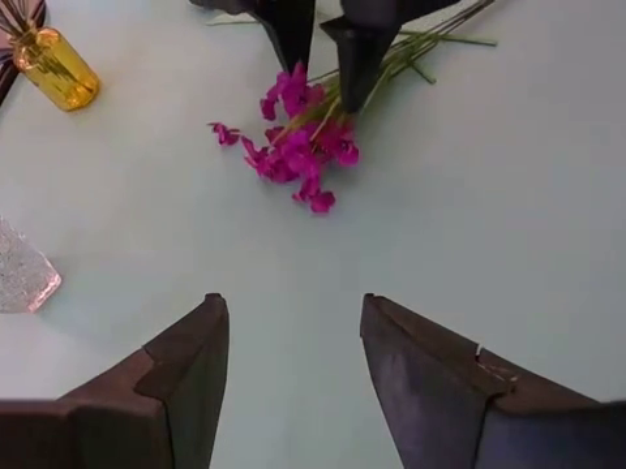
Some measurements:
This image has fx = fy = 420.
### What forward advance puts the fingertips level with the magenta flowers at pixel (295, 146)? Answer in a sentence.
The approach depth from the fingertips to the magenta flowers at pixel (295, 146) is about 23.3cm.

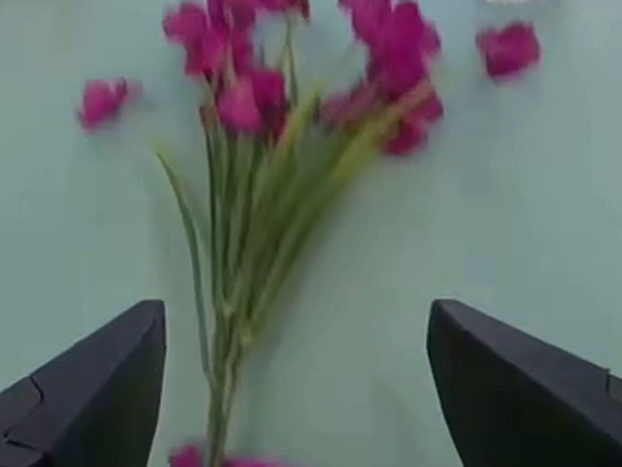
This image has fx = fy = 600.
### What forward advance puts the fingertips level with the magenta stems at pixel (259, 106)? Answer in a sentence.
The approach depth from the fingertips to the magenta stems at pixel (259, 106) is about 17.8cm.

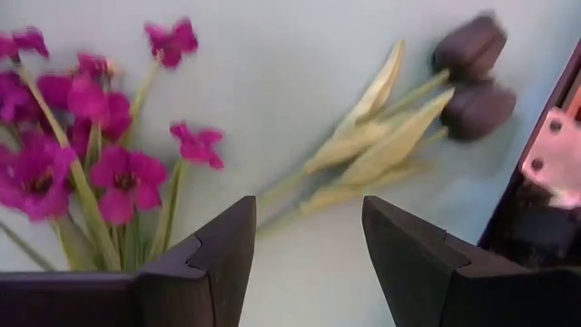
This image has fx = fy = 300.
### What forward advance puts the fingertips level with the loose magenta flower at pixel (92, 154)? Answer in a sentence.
The approach depth from the fingertips to the loose magenta flower at pixel (92, 154) is about 4.6cm.

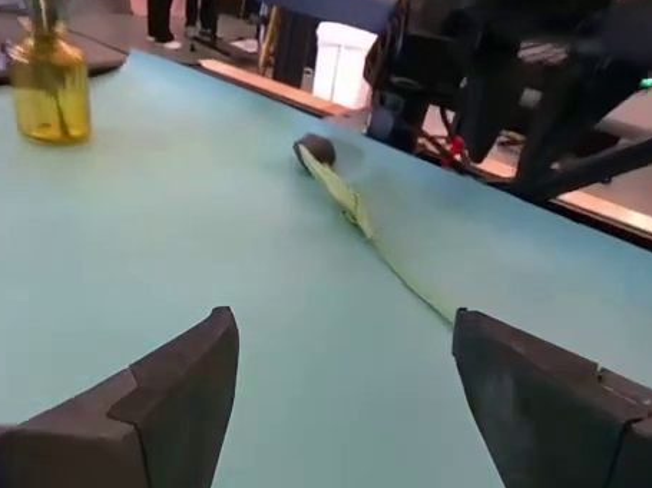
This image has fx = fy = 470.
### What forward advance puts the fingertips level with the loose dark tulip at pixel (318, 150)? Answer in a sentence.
The approach depth from the fingertips to the loose dark tulip at pixel (318, 150) is about 34.6cm.

